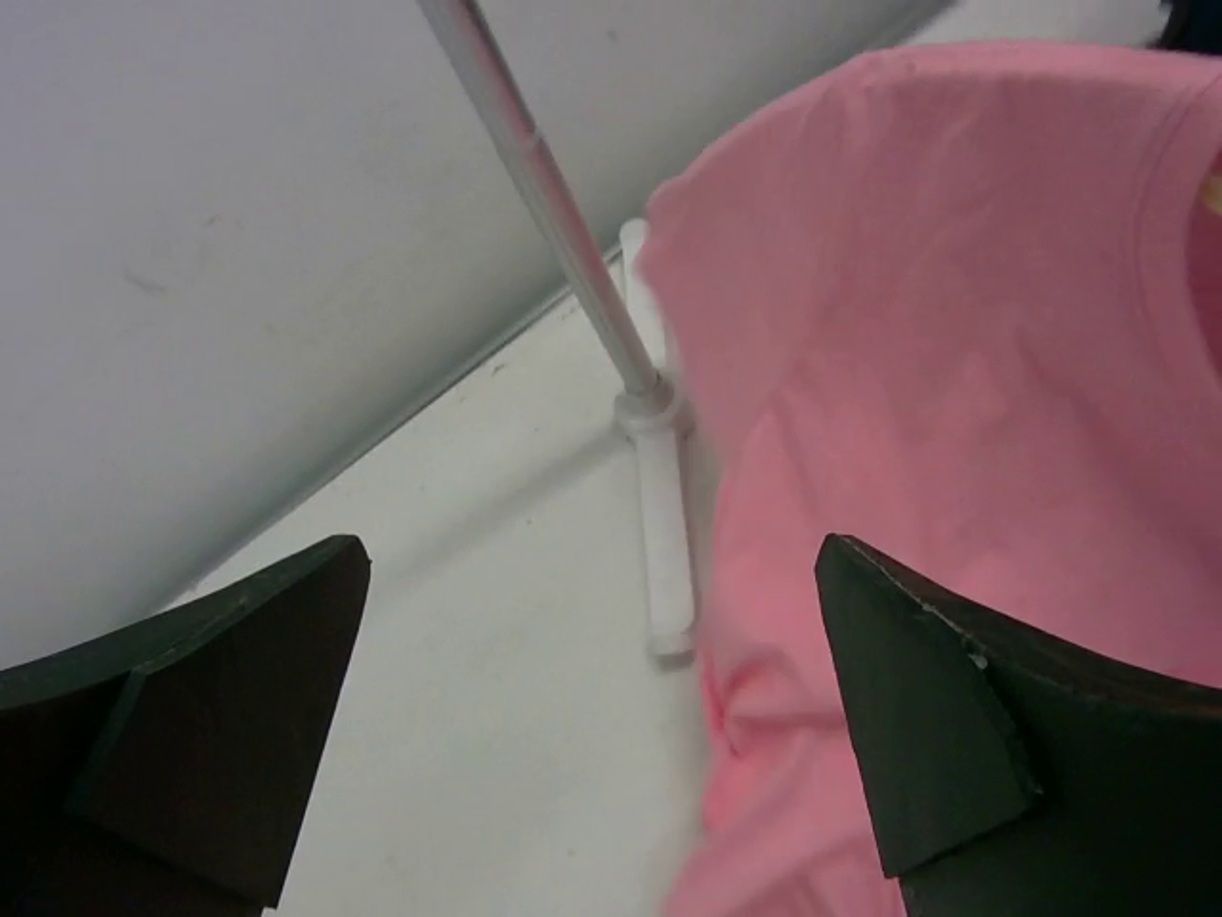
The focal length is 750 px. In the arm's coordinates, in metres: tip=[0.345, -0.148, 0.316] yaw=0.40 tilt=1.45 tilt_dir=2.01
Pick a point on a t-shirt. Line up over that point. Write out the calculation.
T-shirt: pixel (936, 281)
Where the gripper would land: (794, 770)
Error right in the image ≈ 0.100 m
Error up in the image ≈ 0.160 m
Image right, in the arm's axes = (cos(yaw), sin(yaw)) = (cos(0.40), sin(0.40)) = (0.921, 0.389)
Image up, in the arm's axes = (-sin(yaw), cos(yaw)) = (-0.389, 0.921)
Move = error right × image right + error up × image up = 0.100 × (0.921, 0.389) + 0.160 × (-0.389, 0.921) = (0.030, 0.186) m
New position = tip + move = (0.345, -0.148) + (0.030, 0.186) = (0.375, 0.038) m
Distance to move = √(0.030² + 0.186²) = 0.188 m
Lined up before the move (within 0.02 m)? 0.188 ≥ 0.02, so no
